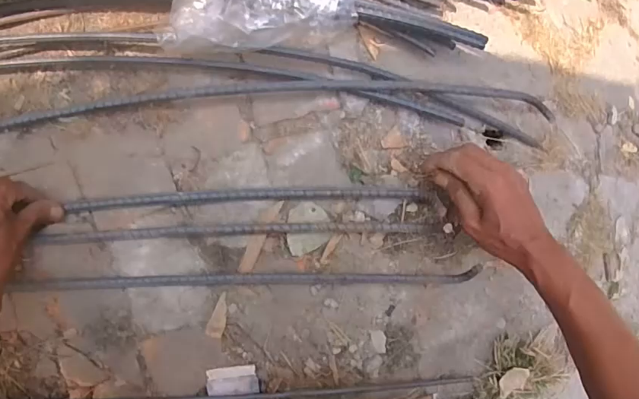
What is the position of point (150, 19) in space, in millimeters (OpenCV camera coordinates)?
(-185, -215, 482)

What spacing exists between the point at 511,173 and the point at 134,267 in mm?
405

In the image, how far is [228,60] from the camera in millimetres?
487

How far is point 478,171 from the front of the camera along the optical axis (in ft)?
1.47

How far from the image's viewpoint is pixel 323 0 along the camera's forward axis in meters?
0.44

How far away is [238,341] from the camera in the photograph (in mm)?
508

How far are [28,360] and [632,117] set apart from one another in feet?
2.99

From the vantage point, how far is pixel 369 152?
0.53 m

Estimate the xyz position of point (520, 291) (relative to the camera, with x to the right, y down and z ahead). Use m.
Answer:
(0.272, 0.113, 0.582)

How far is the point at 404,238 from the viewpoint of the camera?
537 mm

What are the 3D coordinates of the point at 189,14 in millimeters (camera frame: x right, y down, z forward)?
(-121, -184, 416)

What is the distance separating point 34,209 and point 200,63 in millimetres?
229

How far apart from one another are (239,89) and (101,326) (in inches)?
11.74

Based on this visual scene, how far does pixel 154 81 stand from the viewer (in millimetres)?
482

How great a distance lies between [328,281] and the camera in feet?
1.71

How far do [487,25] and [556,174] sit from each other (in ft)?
0.71

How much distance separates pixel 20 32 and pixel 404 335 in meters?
0.59

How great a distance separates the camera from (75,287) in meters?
0.46
